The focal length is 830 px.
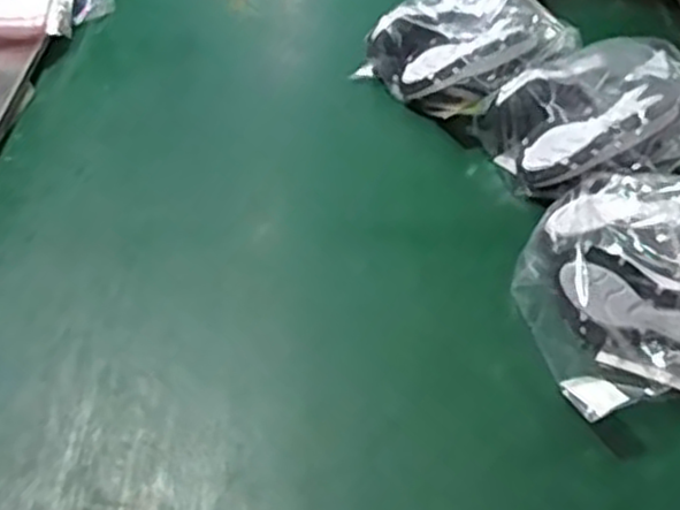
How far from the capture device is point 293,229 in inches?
30.94

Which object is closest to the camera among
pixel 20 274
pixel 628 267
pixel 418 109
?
pixel 628 267

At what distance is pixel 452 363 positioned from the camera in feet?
2.19

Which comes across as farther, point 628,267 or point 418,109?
point 418,109

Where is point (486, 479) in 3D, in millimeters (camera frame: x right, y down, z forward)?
(103, 160, 598)

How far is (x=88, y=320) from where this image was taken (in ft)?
2.34

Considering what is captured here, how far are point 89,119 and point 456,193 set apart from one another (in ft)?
1.38

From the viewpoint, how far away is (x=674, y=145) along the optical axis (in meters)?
0.76

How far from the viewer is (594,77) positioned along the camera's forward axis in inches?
33.53

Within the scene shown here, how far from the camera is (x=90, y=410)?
642mm

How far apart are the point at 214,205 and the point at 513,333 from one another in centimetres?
31.5

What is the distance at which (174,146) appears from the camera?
88.5 cm

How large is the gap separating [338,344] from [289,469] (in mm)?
118

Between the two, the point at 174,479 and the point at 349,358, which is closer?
the point at 174,479

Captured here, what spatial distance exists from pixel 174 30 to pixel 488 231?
53.2 cm

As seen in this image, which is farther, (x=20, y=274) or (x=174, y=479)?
(x=20, y=274)

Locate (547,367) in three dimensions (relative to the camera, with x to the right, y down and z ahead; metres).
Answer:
(0.160, 0.088, 0.658)

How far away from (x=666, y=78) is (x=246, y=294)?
44.9cm

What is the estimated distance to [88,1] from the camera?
3.603 ft

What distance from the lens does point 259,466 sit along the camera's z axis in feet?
2.01

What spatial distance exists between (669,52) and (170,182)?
51.5 centimetres

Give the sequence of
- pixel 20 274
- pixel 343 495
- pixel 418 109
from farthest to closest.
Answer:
pixel 418 109 → pixel 20 274 → pixel 343 495

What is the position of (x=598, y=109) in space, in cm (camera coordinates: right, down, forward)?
(24.1, -13.6, 79.6)
